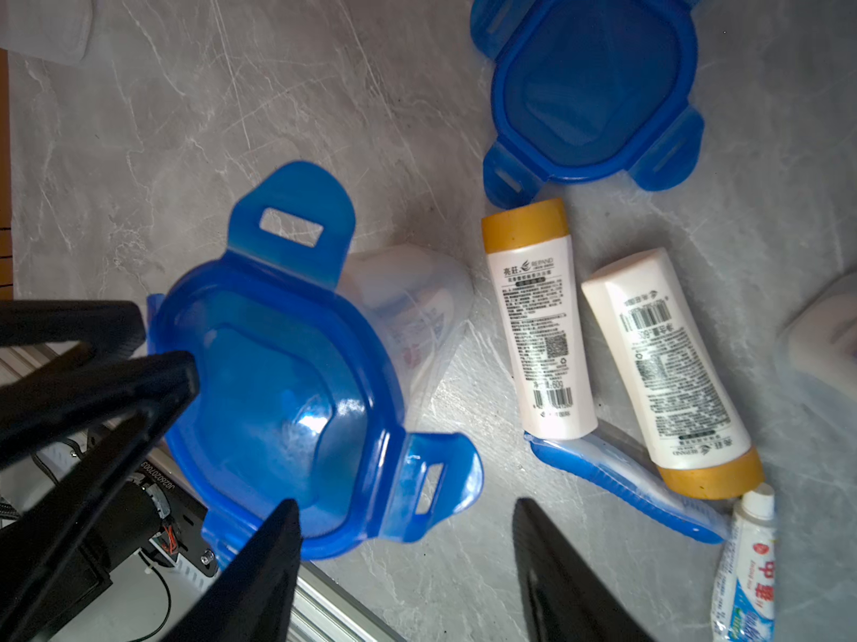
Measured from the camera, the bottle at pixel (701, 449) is 0.174 m away.
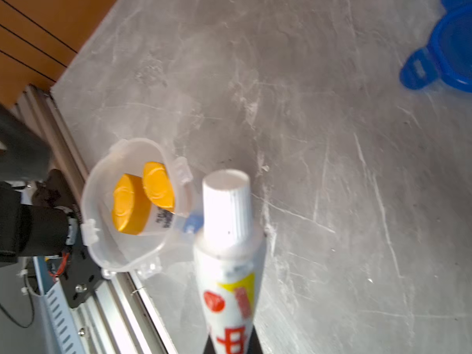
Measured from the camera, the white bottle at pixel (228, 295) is 0.062 m away.
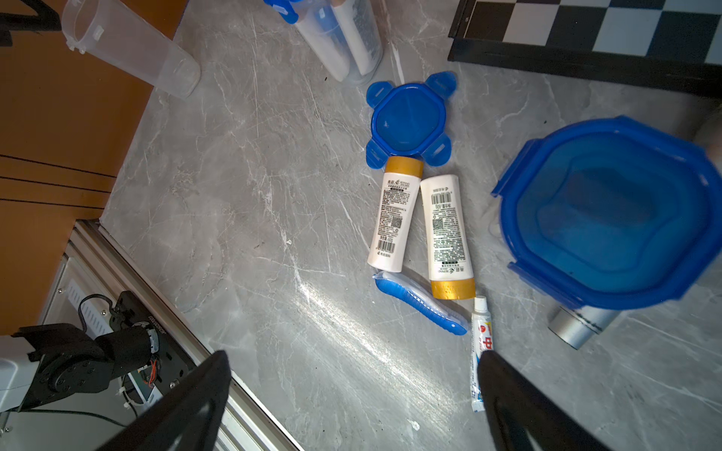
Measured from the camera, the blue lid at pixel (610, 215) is 0.119 m away.
